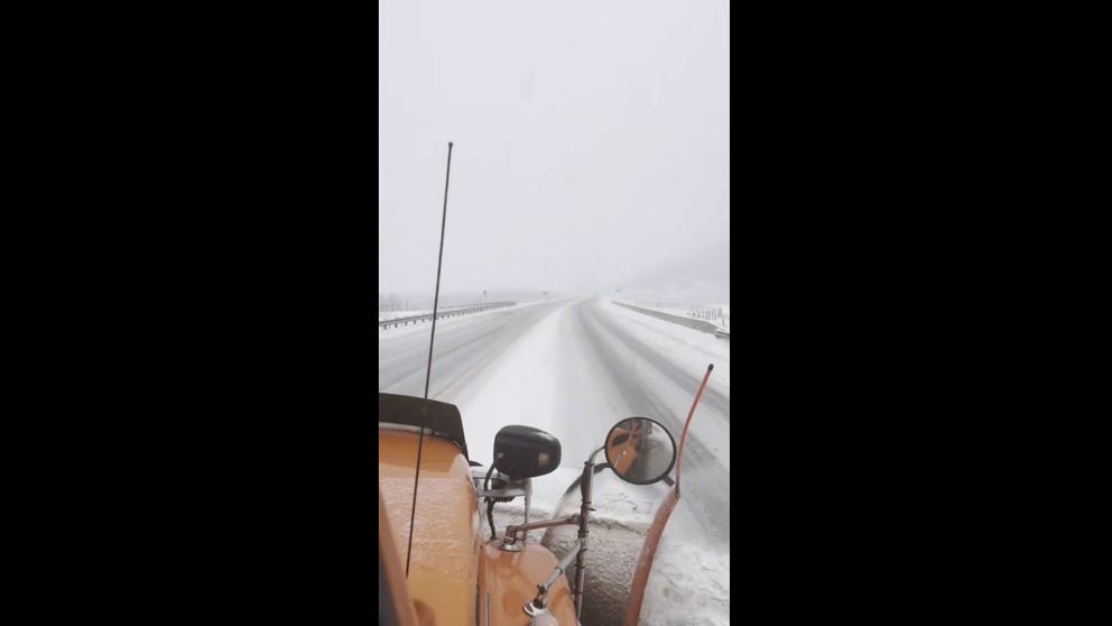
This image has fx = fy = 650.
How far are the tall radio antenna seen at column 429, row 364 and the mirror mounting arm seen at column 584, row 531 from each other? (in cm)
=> 126.5cm.
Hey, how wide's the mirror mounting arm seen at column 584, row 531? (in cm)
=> 3.5cm.
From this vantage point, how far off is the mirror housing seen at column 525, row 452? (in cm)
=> 224.2cm.
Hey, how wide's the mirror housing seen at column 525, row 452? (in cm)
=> 22.1cm.
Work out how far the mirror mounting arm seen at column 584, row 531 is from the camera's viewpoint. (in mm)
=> 2457mm.
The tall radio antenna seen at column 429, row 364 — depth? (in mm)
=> 1486mm.
